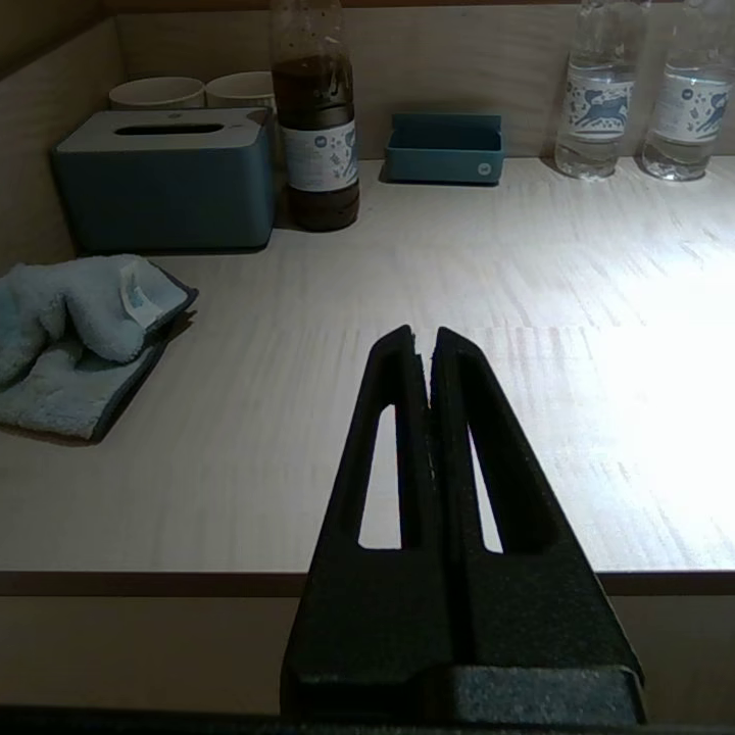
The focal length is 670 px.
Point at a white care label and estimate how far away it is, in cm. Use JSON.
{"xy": [595, 105], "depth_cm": 61.8}
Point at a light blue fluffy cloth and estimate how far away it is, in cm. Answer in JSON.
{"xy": [64, 350], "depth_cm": 41.7}
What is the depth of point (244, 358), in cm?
43.8
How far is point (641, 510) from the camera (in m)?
0.331
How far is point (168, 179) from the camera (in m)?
0.510
